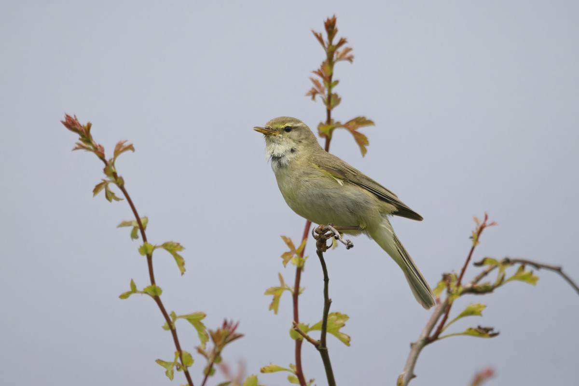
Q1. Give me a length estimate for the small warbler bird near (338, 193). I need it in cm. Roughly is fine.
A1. 11

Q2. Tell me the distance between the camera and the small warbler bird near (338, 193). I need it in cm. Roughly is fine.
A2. 36

